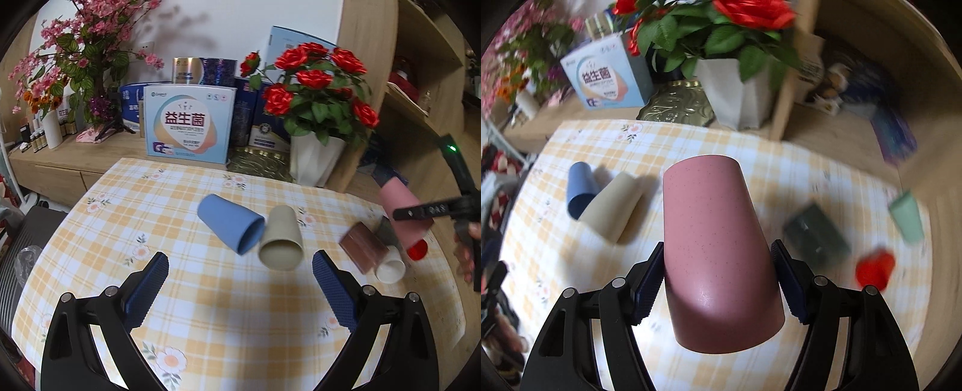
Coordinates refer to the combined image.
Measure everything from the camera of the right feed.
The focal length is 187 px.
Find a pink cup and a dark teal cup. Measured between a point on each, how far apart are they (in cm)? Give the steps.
Pink cup: at (715, 241), depth ≈ 9.0 cm
Dark teal cup: at (818, 235), depth ≈ 21.4 cm
Gap in the image plane ≈ 13.3 cm
Depth gap = 21.4 − 9.0 = 12.4 cm
Total distance = √(gap in the image plane² + depth gap²) = √(13.3² + 12.4²) = 18.2 cm
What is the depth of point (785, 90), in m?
0.240
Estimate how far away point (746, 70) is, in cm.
18.2
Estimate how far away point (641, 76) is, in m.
0.394
